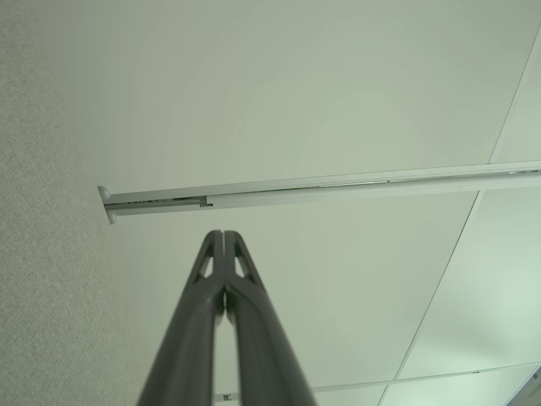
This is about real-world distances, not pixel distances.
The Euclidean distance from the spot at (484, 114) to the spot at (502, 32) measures 155 mm.
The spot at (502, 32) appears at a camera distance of 581 mm.
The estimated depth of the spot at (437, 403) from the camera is 1289 mm.
